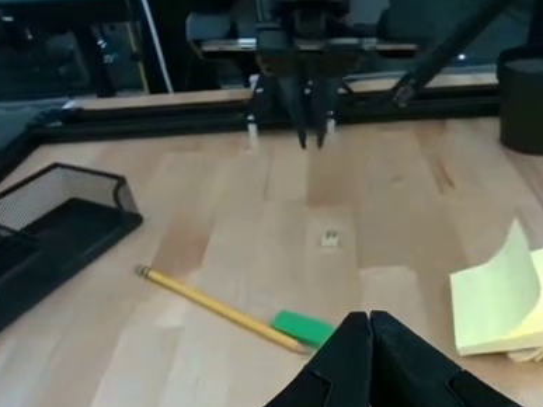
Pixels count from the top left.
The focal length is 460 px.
The horizontal offset in the image from the tool tip to the black organizer at (13, 249) is 28 centimetres to the left.
The black organizer at (13, 249) sits 39 centimetres from the camera.
